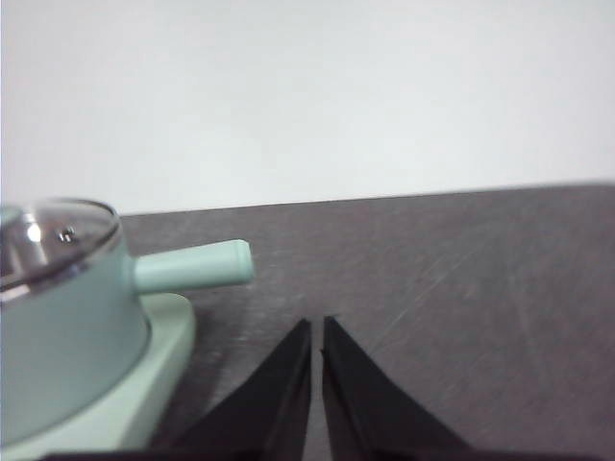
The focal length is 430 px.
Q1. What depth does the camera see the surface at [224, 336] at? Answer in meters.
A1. The camera is 0.409 meters from the surface at [224, 336].

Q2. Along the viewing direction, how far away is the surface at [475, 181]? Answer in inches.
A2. Its depth is about 28.0 inches.

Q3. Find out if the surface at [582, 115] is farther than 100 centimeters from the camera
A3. No.

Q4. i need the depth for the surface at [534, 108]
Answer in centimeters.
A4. Somewhere near 66.0 centimeters.

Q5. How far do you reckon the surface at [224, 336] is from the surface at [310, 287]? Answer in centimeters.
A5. That's roughly 11.1 centimeters.

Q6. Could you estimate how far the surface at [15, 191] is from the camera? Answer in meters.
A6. The camera is 0.779 meters from the surface at [15, 191].

